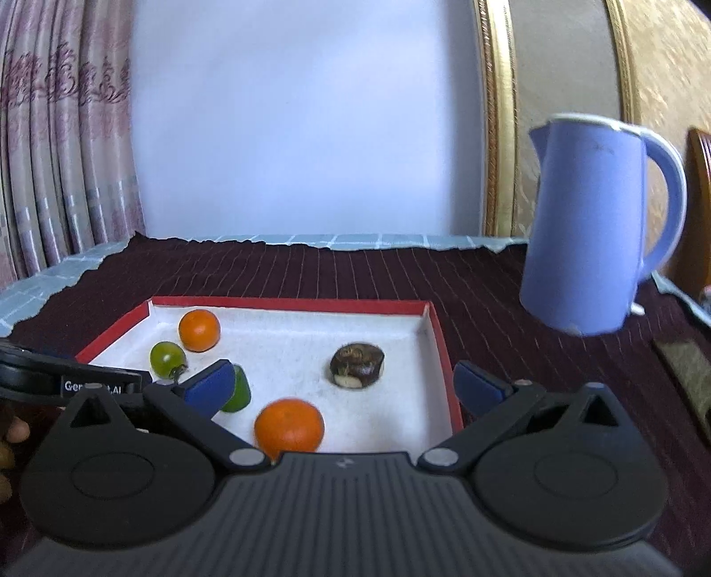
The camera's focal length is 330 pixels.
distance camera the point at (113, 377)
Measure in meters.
The distance between the lens and the point at (113, 377) is 0.144 m.
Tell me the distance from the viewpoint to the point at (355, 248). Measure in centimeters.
From the viewpoint of this photo, the point at (355, 248) is 59.1 cm away.
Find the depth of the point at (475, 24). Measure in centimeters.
From the viewpoint of this photo, the point at (475, 24) is 54.3 cm away.
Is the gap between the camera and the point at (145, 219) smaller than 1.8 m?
yes
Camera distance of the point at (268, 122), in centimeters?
The distance between the lens and the point at (268, 122) is 85.4 cm.
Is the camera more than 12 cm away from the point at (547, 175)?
yes
